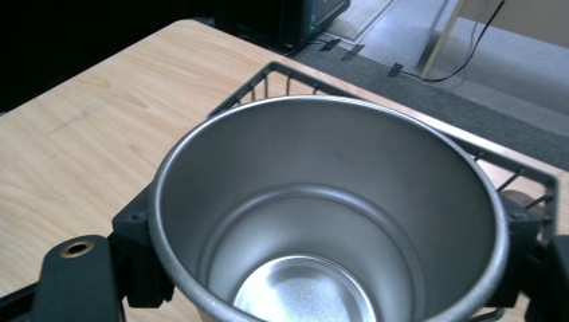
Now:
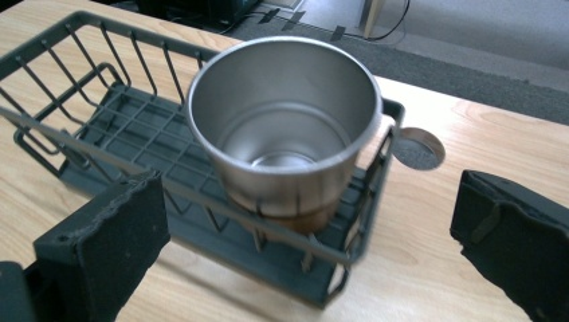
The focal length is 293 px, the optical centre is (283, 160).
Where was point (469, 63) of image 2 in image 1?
[526, 118]
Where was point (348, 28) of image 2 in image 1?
[405, 67]
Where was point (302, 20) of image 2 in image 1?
[361, 53]
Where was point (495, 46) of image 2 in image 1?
[557, 104]
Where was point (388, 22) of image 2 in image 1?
[448, 66]
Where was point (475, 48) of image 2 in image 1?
[535, 104]
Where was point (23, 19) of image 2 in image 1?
[170, 42]
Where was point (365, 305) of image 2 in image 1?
out of view
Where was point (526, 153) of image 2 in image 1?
out of view
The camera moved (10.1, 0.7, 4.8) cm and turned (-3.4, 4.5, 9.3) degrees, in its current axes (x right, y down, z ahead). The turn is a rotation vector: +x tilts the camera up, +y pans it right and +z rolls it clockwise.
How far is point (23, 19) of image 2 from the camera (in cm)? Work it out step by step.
Same point in image 1: (170, 42)
Lens distortion: small
With the camera's turn undone = (170, 42) rotated by (3.4, -4.5, -9.3) degrees = (119, 40)
Parallax in x = 119 - 23 = 96 px
Pixels from centre = 119 - 283 = -164 px
Depth = (focal length * move right - pixels from centre * move ahead) / parallax = (293 * 10.1 - (-164) * 4.8) / 96 = (2959.3 - (-787.2)) / 96 = 3746.5 / 96 = 39.0 cm
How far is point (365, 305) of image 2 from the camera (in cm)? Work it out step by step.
Same point in image 1: out of view, so can't triangulate
Depth by eye ~ 19.3 cm
